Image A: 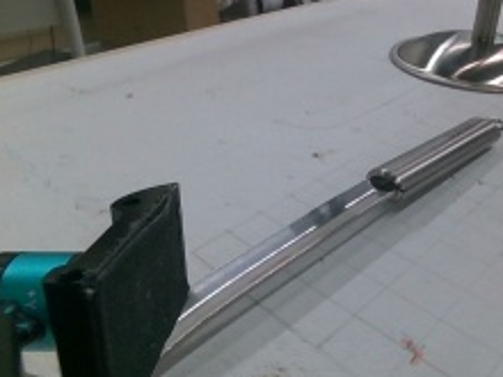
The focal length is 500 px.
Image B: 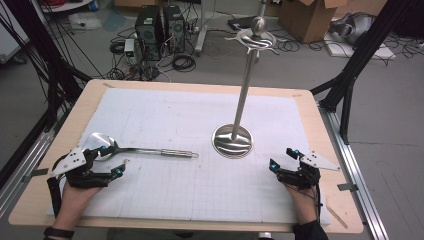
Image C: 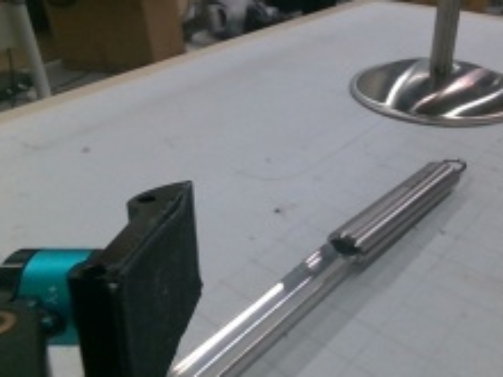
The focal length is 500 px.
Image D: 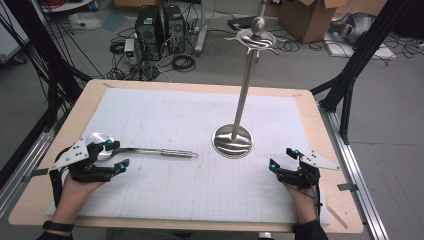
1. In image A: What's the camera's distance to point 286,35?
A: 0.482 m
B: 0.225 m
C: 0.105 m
A
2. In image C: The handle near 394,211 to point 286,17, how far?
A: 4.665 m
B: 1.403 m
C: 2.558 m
C
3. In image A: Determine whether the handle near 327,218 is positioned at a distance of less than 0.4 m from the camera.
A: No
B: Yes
B
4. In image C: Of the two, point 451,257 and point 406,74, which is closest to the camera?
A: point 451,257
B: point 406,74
A
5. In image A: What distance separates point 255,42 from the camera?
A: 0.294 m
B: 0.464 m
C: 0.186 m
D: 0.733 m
B
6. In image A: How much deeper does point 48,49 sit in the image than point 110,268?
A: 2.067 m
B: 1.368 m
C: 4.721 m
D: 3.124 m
A
